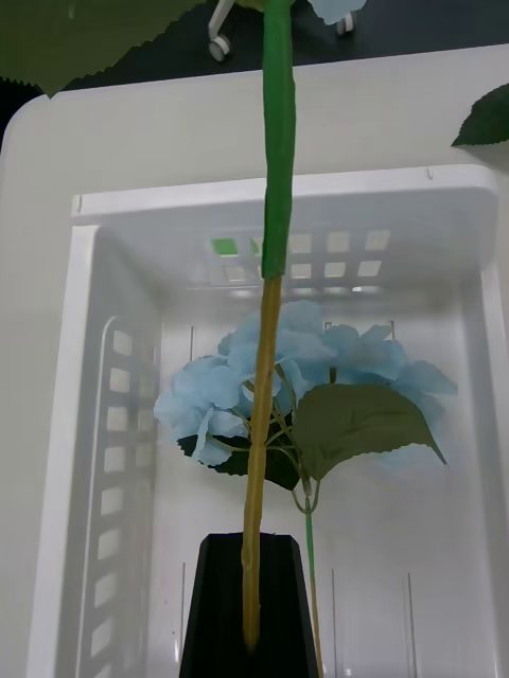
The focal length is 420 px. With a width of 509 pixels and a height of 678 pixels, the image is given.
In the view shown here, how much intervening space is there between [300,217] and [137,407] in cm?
17.1

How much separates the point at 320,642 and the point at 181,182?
38.3 cm

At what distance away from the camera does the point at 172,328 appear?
342 mm

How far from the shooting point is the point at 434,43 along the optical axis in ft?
4.043

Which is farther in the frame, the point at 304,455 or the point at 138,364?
the point at 138,364

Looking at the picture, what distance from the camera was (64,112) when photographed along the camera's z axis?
16.56 inches

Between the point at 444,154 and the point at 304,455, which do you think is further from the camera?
the point at 444,154

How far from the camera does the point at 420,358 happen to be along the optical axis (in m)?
0.310

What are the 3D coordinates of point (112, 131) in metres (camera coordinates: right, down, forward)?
(-0.137, -0.205, 0.407)

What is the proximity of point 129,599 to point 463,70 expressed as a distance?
50.6 cm

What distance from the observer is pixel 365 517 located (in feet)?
0.957

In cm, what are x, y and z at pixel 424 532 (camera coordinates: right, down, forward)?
(11.9, 13.3, 28.4)

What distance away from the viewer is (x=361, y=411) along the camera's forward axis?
0.703ft

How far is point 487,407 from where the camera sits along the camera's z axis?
27.8 cm

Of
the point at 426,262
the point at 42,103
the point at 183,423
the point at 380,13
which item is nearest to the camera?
the point at 183,423

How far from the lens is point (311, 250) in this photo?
0.283 meters

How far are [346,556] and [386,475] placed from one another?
0.063 m
